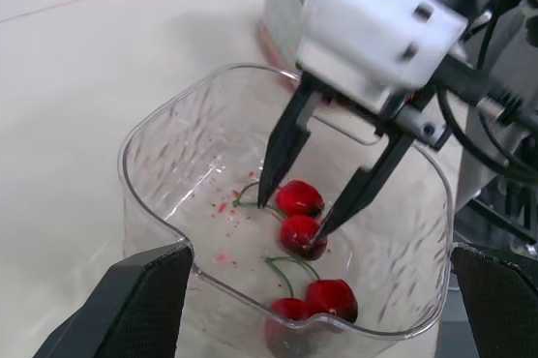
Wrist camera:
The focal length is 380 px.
Input: Please work out how wide the plucked red cherry located at (299, 197) is.
Output: My estimate is 31 mm.
Input: Camera-to-plucked red cherry located at (299, 197) range?
Output: 260 mm or so.
